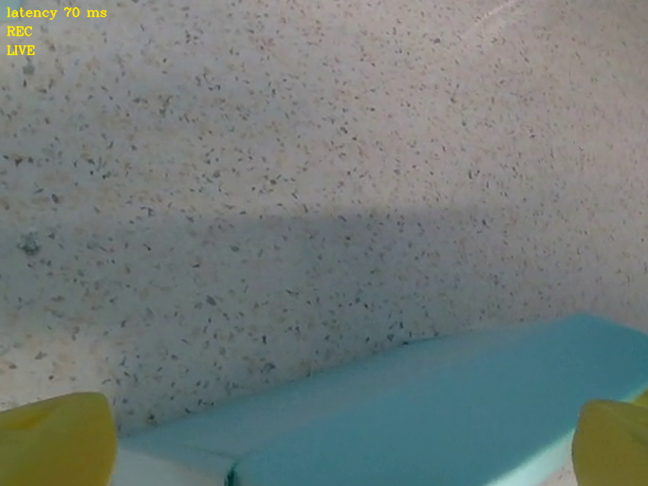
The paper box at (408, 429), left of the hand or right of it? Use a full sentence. To bring the tool in line with the paper box at (408, 429), nudge it right.
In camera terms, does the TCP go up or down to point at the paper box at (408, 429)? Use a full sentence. To point right at the paper box at (408, 429), the image-frame shift for the gripper is down.
